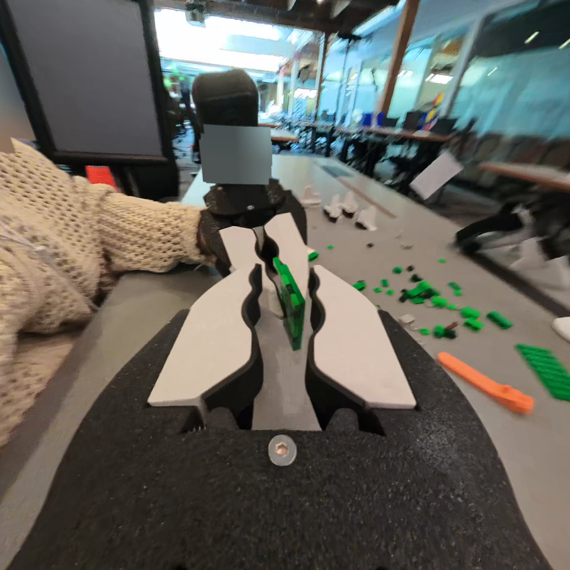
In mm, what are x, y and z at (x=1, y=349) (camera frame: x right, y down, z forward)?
(-177, 40, 149)

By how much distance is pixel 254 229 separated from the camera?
0.734 ft

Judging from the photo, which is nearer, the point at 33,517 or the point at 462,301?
the point at 33,517

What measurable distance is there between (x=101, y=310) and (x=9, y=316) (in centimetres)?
10.4

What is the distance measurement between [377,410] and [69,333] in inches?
12.20

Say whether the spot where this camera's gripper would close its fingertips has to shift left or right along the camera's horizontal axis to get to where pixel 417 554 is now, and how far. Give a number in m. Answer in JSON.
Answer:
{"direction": "right", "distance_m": 0.021}

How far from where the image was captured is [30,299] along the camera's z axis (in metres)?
0.177

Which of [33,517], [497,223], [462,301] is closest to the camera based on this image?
[33,517]

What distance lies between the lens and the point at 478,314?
30.0cm

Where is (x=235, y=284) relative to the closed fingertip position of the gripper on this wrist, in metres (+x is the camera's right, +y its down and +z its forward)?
(-0.022, 0.009, -0.036)

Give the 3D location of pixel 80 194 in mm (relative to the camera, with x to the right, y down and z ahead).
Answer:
(-240, -106, 282)

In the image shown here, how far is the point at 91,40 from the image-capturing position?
44.7 centimetres

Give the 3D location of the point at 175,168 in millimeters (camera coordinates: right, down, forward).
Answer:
(-555, -591, 1212)

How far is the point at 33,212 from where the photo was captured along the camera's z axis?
0.220 meters

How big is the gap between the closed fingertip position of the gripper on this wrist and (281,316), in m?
0.041

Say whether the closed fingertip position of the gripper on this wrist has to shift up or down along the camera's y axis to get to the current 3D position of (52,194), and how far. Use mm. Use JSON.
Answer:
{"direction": "up", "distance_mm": 84}

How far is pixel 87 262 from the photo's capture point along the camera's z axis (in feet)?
0.851

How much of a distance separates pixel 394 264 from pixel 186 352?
0.392m

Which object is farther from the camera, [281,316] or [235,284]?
[281,316]

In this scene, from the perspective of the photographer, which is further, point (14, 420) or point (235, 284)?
point (14, 420)

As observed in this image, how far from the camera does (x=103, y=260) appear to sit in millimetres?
306

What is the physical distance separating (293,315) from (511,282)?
0.433 metres

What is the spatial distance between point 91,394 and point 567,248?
635mm

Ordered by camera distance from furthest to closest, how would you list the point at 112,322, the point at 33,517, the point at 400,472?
the point at 112,322 → the point at 33,517 → the point at 400,472

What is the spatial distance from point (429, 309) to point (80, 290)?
0.407 metres

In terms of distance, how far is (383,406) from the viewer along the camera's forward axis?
0.202ft

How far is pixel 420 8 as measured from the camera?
4.609 meters
